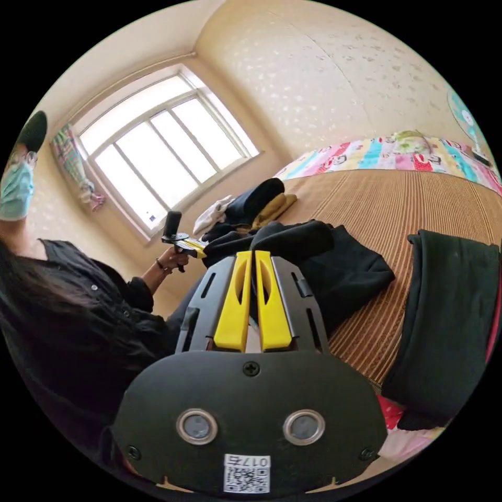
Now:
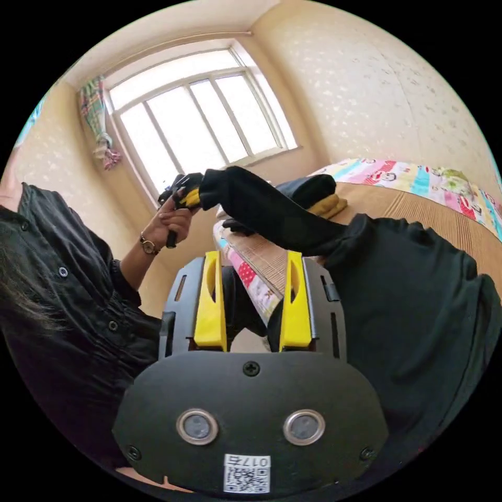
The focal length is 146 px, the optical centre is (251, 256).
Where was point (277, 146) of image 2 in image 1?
[242, 156]
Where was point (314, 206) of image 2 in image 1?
[264, 209]
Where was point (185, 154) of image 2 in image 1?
[160, 184]
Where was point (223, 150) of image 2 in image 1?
[193, 173]
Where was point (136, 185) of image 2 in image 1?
[124, 221]
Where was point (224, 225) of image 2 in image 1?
[203, 239]
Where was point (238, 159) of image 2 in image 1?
[208, 177]
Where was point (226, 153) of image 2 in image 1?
[196, 175]
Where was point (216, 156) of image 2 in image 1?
[188, 179]
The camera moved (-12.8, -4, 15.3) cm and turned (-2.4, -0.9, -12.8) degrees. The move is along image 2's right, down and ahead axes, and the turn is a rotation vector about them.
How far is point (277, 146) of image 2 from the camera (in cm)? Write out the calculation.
Match in image 1: (242, 156)
Lens distortion: too large to triangulate
Depth by eye ≈ 159.6 cm
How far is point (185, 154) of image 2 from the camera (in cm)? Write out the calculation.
Match in image 1: (160, 184)
Lens distortion: too large to triangulate
Depth by eye ≈ 130.3 cm
